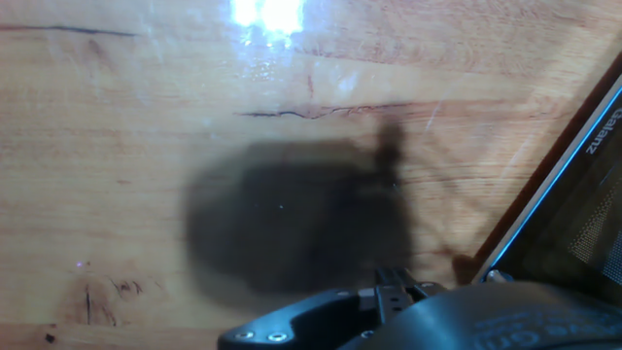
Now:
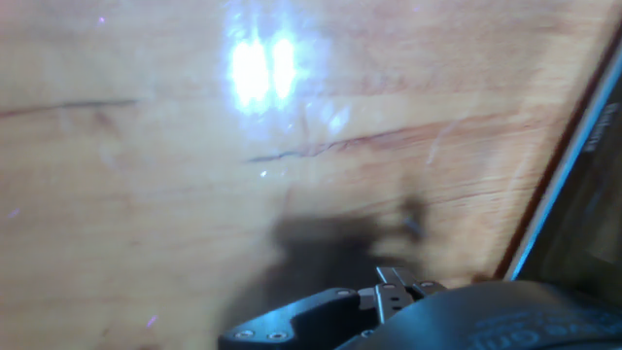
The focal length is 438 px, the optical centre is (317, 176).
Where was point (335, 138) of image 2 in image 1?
[340, 103]
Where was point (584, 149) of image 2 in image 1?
[583, 149]
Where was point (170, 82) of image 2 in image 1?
[173, 18]
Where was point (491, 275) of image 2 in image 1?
[472, 257]
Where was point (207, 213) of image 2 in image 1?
[198, 162]
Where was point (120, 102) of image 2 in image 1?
[117, 33]
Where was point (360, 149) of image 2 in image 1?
[362, 117]
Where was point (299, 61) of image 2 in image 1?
[313, 16]
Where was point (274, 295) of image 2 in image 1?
[257, 251]
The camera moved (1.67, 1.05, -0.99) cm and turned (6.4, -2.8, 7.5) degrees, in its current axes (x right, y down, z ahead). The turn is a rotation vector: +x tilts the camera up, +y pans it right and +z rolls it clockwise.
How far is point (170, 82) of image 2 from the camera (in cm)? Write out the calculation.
In image 1: (173, 18)
Lens distortion: small
Corrected for the turn = (173, 18) rotated by (-6.4, 2.8, -7.5) degrees = (185, 91)
Parallax in x = 185 − 170 = 15 px
Pixels from centre = 185 − 317 = -132 px
Depth = (focal length × move right − pixels from centre × move ahead) ÷ parallax = (438 × 1.67 − (-132) × (-0.99)) ÷ 15 = (731.46 − 130.68) ÷ 15 = 600.78 ÷ 15 = 40.1 cm
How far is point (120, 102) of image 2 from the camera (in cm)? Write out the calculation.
In image 1: (117, 33)
Lens distortion: small
Corrected for the turn = (117, 33) rotated by (-6.4, 2.8, -7.5) degrees = (134, 112)
Parallax in x = 134 − 120 = 14 px
Pixels from centre = 134 − 317 = -183 px
Depth = (focal length × move right − pixels from centre × move ahead) ÷ parallax = (438 × 1.67 − (-183) × (-0.99)) ÷ 14 = (731.46 − 181.17) ÷ 14 = 550.29 ÷ 14 = 39.3 cm
